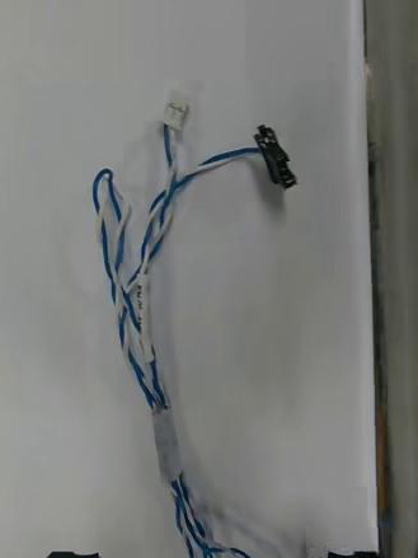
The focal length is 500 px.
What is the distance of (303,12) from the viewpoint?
4.76 inches

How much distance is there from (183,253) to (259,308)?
0.024 m

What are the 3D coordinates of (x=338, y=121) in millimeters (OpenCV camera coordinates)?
(31, -38, 123)

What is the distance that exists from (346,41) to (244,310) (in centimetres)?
6.8

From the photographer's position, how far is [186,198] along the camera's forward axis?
0.130m

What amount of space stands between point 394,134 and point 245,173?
35mm

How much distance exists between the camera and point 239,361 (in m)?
0.134

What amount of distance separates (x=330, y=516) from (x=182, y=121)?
114mm

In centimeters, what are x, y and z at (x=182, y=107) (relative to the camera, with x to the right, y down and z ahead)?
(-0.7, -4.2, 12.7)

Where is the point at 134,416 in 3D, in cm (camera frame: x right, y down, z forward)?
(-2.1, 3.9, 13.9)

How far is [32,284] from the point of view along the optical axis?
0.137 metres

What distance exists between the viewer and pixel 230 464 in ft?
0.453

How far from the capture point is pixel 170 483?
141mm

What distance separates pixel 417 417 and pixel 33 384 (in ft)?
0.339

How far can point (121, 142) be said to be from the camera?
5.09 inches

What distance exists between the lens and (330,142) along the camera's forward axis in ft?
0.408

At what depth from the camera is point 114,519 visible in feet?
0.473

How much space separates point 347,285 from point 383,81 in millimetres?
48
